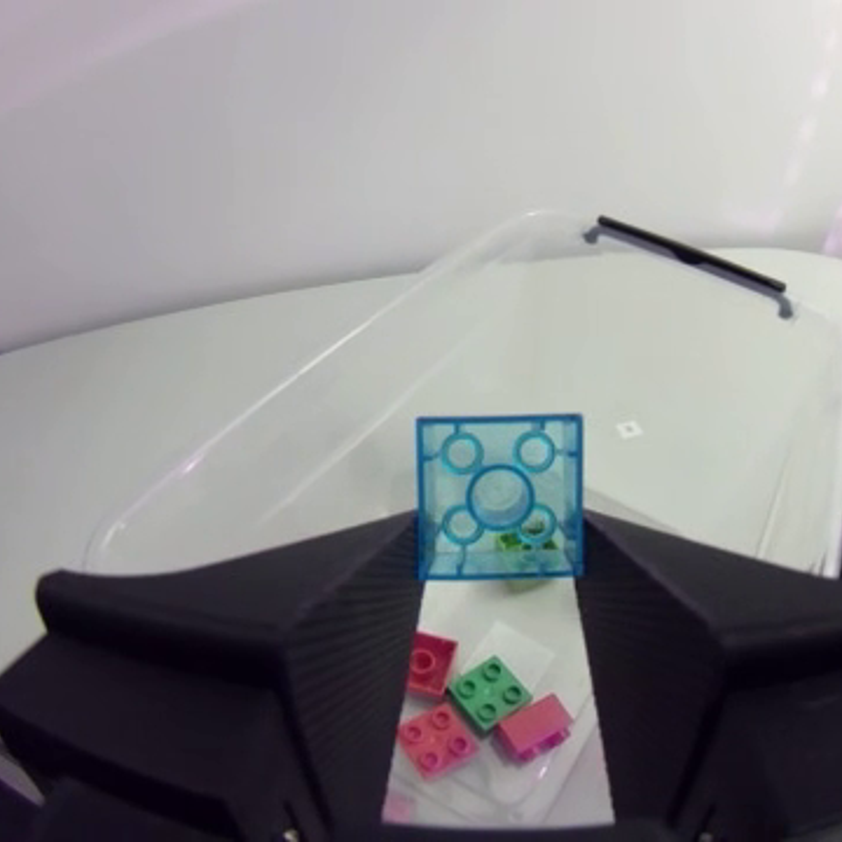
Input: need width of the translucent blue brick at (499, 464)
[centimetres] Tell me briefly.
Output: The translucent blue brick at (499, 464): about 3.2 cm.
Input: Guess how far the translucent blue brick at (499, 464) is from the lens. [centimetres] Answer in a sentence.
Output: It's about 10.4 cm away.
